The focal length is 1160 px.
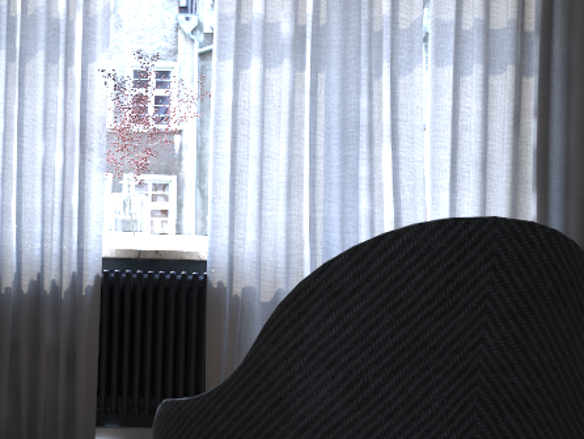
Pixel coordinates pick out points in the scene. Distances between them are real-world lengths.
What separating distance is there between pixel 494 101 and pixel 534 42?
0.31m

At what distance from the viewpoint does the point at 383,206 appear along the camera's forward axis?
4719 mm

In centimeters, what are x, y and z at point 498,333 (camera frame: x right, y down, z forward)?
(23, 13, 131)

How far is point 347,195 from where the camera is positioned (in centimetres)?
473

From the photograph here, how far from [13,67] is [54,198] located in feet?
1.83

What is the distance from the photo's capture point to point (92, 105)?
478cm

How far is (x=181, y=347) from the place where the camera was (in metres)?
4.78

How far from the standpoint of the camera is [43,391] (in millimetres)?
4709

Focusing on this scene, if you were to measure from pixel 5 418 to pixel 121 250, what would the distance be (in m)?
0.83

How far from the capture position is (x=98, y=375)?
4.90 meters

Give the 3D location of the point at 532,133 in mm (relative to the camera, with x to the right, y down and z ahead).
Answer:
(982, -352, 4758)

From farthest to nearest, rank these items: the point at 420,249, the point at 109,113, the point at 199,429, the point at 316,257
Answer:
the point at 109,113 → the point at 316,257 → the point at 199,429 → the point at 420,249

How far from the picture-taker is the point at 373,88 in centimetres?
474

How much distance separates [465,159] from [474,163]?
0.07 metres

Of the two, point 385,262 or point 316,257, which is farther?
point 316,257

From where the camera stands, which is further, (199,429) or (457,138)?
(457,138)

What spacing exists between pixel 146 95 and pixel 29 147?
1.71 feet

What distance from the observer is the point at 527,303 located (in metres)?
1.32

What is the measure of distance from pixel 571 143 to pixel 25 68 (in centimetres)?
226

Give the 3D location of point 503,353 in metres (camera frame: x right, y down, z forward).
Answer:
(0.24, 0.15, 1.32)

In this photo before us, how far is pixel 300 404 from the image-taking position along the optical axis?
1.33 m

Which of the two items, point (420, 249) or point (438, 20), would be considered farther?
point (438, 20)

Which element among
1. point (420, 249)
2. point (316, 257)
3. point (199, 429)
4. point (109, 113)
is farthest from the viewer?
point (109, 113)
